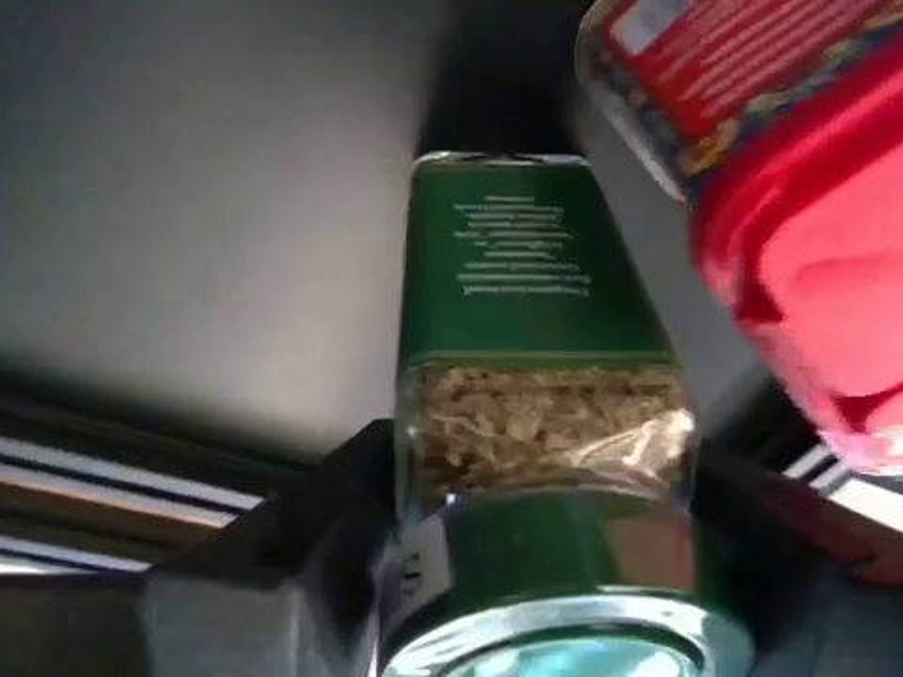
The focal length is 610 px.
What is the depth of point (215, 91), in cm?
12.8
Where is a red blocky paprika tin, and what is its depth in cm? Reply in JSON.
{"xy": [841, 121], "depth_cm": 6.0}
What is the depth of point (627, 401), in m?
0.079
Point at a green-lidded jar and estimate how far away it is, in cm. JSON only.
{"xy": [554, 582], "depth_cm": 6.1}
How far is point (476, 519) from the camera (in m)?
0.069
